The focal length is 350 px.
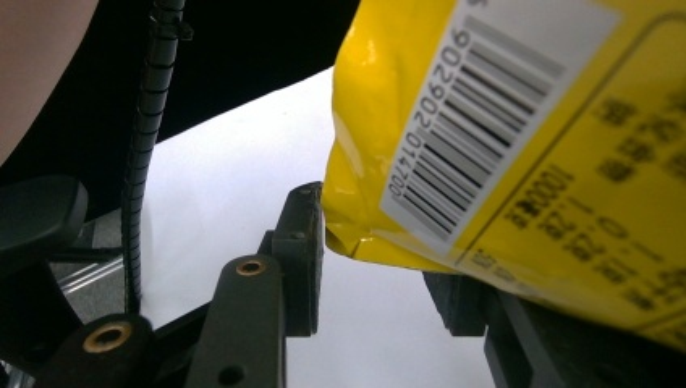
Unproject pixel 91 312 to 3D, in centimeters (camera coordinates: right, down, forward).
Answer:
(-77.0, 36.6, 107.0)

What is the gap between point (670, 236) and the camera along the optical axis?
0.136ft

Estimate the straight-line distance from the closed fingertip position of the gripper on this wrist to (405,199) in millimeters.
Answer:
47

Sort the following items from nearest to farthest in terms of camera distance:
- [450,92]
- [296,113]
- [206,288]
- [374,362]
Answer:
[450,92], [374,362], [206,288], [296,113]

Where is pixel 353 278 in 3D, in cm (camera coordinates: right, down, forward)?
(0.8, 5.8, 23.7)

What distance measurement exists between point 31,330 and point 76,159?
3.015ft

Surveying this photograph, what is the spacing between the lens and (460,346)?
0.637 feet

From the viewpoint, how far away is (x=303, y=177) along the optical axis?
31.4 cm

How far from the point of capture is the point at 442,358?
0.19 m

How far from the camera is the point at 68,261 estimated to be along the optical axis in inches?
46.11

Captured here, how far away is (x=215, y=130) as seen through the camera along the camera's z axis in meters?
0.39

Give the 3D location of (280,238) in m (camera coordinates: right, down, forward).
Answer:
(-0.014, 0.010, 0.078)

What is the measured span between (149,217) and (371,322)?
9.14 inches

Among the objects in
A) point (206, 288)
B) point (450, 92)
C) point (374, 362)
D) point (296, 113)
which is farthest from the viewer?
point (296, 113)

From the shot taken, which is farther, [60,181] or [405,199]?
[60,181]

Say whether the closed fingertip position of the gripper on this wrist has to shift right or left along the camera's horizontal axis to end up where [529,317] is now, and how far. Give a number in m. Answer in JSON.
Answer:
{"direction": "right", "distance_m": 0.023}

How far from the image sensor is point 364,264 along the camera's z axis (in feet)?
0.80

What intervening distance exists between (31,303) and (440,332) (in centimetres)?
30.6

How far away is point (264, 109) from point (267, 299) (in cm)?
36.5

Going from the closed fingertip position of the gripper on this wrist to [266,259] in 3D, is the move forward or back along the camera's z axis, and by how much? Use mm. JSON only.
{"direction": "back", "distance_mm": 37}

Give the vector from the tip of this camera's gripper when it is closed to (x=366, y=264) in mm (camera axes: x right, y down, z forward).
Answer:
(8, 42, 130)

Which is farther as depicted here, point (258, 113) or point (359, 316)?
point (258, 113)

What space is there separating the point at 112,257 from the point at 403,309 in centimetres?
127.9

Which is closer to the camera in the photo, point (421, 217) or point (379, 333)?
point (421, 217)

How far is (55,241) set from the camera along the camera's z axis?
0.804ft

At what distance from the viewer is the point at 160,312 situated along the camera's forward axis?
25.3 centimetres
